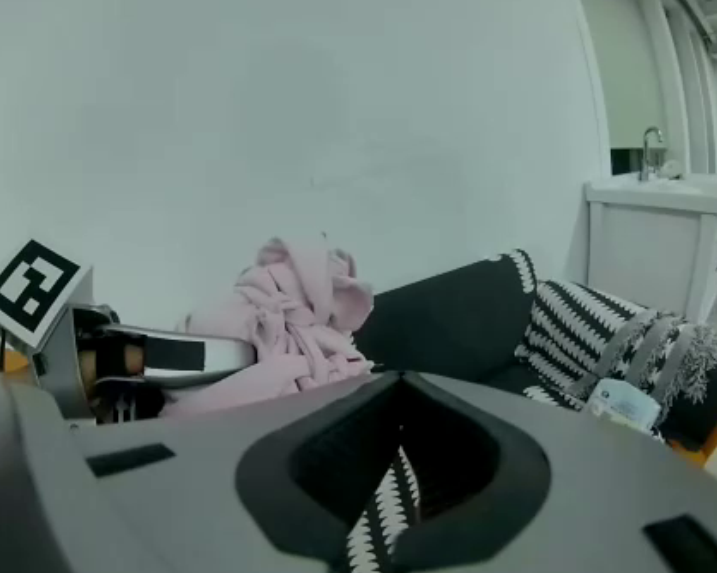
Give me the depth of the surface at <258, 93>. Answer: 45.4 centimeters
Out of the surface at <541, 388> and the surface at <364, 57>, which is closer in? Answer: the surface at <364, 57>
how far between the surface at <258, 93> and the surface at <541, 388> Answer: 93.4 centimeters
